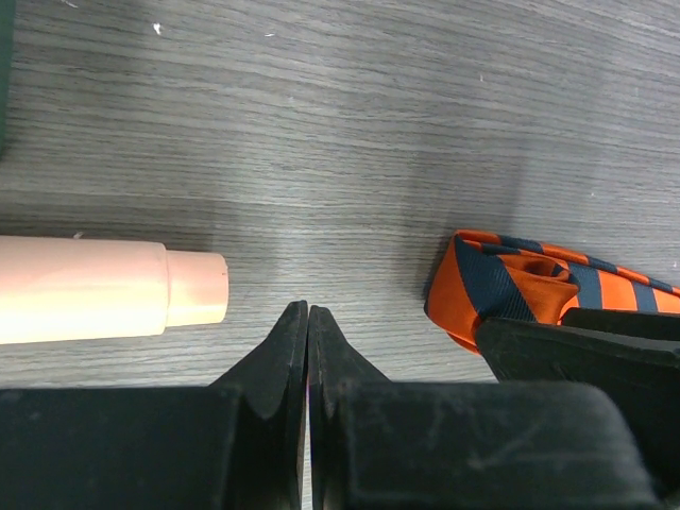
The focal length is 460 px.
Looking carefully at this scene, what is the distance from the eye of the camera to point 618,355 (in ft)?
0.442

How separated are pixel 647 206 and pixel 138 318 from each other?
272mm

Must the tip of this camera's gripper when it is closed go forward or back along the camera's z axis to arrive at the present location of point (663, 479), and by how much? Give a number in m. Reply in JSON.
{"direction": "back", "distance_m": 0.021}

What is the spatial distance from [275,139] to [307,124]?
0.014m

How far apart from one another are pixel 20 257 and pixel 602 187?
0.262 meters

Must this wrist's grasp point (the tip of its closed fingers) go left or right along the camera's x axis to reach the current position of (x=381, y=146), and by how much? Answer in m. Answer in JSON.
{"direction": "right", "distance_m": 0.029}

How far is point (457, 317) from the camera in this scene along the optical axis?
0.198 metres

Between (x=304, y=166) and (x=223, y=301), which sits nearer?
(x=223, y=301)

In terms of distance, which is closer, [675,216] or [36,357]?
[36,357]

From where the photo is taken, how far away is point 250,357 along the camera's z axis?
0.318 ft

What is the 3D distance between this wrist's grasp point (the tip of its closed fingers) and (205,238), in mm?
50

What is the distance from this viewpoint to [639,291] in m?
0.272

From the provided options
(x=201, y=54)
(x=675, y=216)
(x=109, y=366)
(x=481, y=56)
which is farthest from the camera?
(x=675, y=216)

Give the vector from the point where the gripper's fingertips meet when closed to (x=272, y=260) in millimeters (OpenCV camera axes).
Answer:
(-15, -16, 35)

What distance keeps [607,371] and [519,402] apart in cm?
12.5

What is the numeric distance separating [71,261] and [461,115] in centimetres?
15.9

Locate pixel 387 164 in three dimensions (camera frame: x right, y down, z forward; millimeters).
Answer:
(19, -37, 191)

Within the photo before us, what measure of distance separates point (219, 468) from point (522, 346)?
154mm

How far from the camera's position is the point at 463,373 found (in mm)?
250

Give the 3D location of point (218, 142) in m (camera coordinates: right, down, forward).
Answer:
(-0.043, -0.040, 0.160)

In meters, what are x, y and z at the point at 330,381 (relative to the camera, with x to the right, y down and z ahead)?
(-0.002, 0.023, 0.083)

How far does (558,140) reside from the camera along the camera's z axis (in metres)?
0.224

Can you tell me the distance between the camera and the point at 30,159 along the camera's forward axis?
0.138 m

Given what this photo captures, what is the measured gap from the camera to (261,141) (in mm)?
167

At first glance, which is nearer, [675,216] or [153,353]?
[153,353]

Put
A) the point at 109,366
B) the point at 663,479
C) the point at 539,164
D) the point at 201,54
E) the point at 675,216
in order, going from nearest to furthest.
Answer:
1. the point at 663,479
2. the point at 201,54
3. the point at 109,366
4. the point at 539,164
5. the point at 675,216

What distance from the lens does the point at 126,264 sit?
5.40 inches
